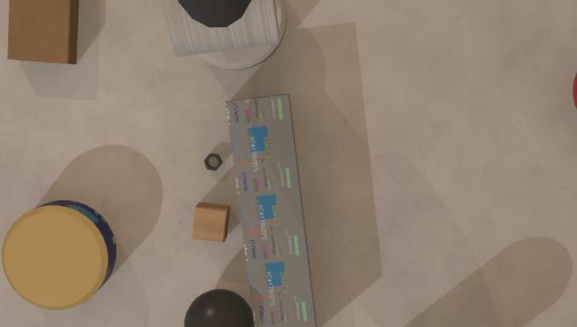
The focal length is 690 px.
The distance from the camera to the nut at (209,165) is 56cm.
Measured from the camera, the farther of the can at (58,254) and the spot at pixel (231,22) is the can at (58,254).
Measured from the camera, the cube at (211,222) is 55cm away.
